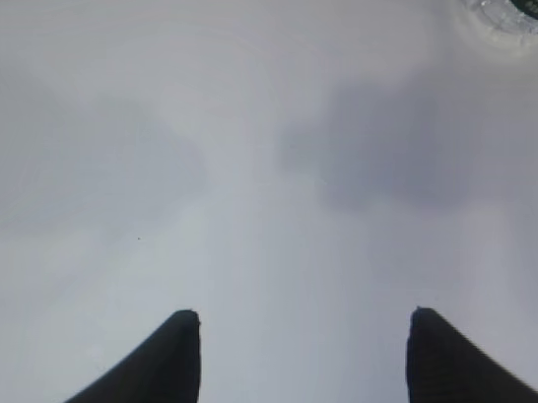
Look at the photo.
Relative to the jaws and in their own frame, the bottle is 0.100 metres to the right, 0.079 metres up and 0.150 metres forward.
